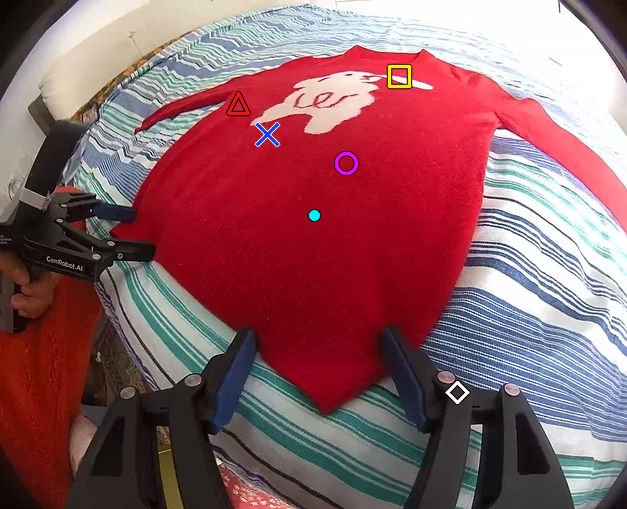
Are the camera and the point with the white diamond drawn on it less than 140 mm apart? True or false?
true
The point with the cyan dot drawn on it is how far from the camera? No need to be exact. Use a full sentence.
The image puts the point with the cyan dot drawn on it at a depth of 137 mm.
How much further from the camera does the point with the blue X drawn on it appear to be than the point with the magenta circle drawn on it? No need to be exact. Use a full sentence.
Along the optical axis, the point with the blue X drawn on it is offset behind the point with the magenta circle drawn on it by 43 mm.
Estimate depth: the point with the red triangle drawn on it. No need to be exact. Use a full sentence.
Measured from the camera, the point with the red triangle drawn on it is 263 mm away.
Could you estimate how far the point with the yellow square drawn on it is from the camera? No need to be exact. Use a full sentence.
The distance from the camera to the point with the yellow square drawn on it is 241 mm.
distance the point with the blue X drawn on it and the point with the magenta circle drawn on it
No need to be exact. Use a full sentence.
distance from the point with the blue X drawn on it to the point with the magenta circle drawn on it is roughly 94 mm
